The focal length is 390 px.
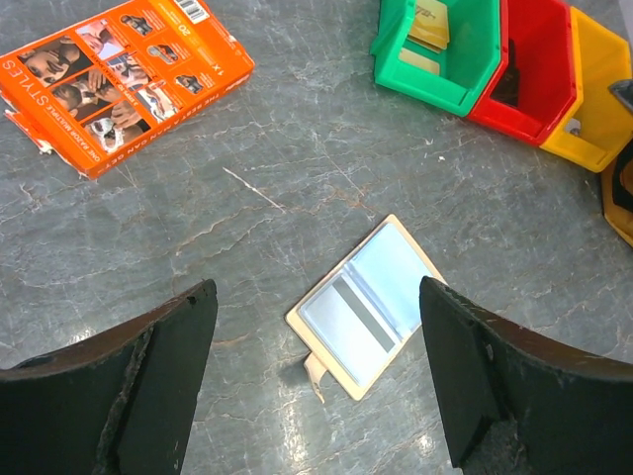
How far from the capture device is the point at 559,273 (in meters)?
0.497

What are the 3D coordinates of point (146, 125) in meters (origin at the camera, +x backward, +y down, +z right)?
(-0.307, -0.090, -0.140)

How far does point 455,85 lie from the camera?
0.423 metres

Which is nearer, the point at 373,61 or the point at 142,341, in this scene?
the point at 142,341

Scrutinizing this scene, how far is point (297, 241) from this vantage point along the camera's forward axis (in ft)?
1.192

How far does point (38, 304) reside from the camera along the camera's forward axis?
27.5 centimetres

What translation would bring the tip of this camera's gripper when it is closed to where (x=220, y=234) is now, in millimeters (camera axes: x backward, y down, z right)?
(-187, -24, -87)

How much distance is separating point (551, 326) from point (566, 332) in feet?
0.088

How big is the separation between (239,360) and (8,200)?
211mm

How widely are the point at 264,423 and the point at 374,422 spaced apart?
10.5 cm

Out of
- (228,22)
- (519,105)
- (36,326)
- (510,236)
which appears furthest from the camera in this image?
(519,105)

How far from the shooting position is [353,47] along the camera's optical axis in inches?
17.23

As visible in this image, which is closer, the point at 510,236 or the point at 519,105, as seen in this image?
the point at 510,236

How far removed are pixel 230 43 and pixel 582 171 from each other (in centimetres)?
51.5

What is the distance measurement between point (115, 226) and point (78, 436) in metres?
0.271

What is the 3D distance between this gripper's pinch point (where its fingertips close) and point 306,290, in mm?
211

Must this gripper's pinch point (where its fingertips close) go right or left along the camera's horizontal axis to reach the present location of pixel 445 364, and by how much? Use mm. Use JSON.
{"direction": "right", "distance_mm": 40}

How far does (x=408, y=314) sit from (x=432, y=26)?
350mm

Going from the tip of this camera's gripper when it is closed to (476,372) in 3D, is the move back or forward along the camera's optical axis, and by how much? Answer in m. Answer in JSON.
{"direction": "back", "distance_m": 0.055}

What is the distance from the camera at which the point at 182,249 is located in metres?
0.322

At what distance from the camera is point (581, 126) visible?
1.849 ft

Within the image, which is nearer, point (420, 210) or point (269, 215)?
point (269, 215)

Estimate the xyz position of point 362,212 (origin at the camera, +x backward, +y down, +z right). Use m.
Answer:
(-0.399, -0.027, 0.041)

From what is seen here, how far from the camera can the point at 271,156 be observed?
37.1cm

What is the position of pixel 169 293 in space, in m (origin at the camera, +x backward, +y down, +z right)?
(-0.311, 0.044, -0.123)

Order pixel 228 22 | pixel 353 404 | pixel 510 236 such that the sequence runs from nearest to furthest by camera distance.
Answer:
pixel 353 404
pixel 228 22
pixel 510 236

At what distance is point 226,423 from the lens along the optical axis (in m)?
0.308
